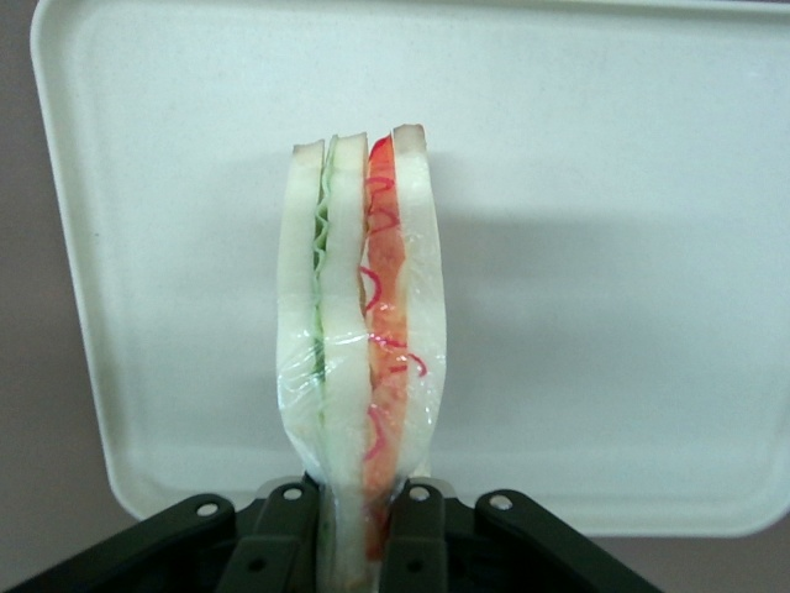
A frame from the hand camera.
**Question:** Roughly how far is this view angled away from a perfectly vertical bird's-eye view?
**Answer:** 18 degrees

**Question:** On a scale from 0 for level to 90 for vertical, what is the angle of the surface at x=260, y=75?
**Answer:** 1 degree

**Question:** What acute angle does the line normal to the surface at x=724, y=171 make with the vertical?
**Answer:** 0 degrees

